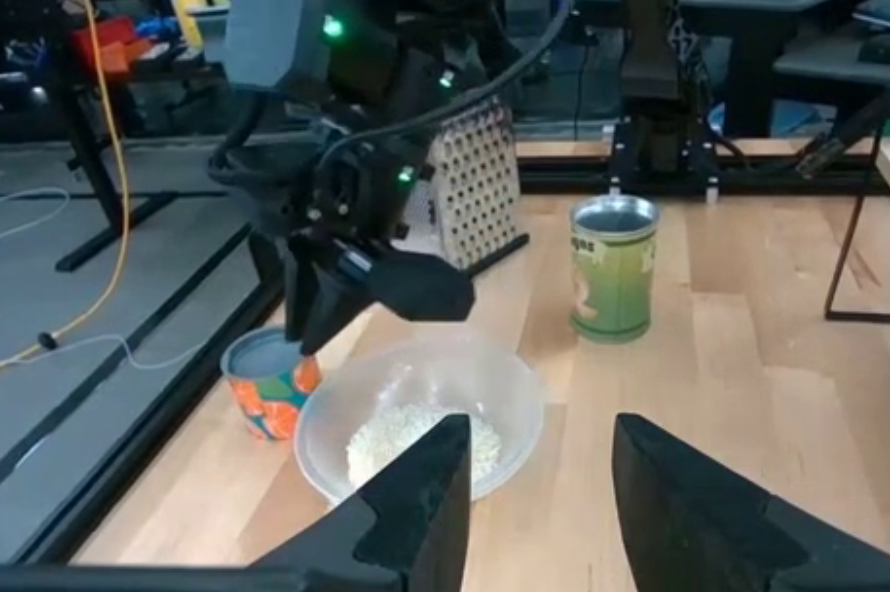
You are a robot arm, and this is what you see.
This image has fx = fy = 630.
The depth of the green can seen at (612, 217) is 49.8 centimetres.
The bowl seen at (460, 372) sits 34.9 centimetres from the gripper's fingertips.
Relative to the jaws, the side-to-side position of the green can seen at (612, 217) is 9.2 centimetres to the right.
